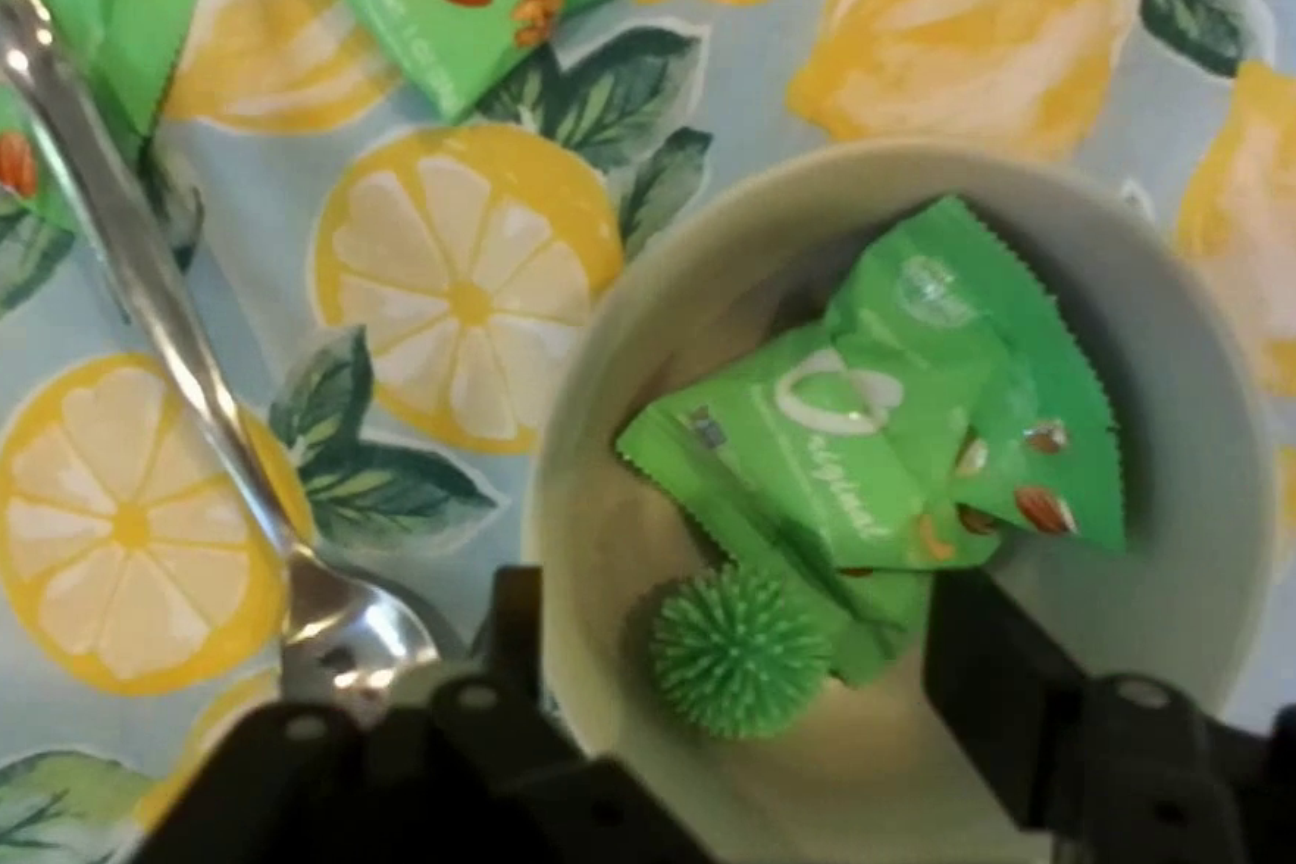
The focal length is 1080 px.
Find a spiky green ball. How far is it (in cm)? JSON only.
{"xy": [736, 644], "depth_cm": 24.4}
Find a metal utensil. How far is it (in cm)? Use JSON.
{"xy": [357, 639], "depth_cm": 24.5}
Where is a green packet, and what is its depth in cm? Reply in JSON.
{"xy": [456, 22], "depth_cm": 23.5}
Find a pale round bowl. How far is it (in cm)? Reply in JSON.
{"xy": [854, 794], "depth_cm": 24.3}
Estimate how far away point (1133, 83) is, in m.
0.262
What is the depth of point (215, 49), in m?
0.247
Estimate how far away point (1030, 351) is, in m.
0.223
